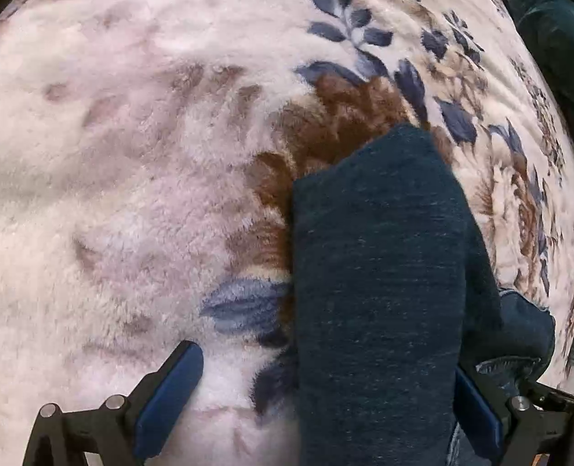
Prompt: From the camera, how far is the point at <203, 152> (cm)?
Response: 10.4 cm

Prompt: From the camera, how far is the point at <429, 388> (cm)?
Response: 7.2 cm

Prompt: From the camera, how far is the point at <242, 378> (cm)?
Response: 10.2 cm

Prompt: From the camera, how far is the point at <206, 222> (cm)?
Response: 10.3 cm

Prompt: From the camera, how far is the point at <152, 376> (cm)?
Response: 7.8 cm

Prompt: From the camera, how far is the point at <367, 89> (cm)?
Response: 14.0 cm

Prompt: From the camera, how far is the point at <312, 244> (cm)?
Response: 10.3 cm

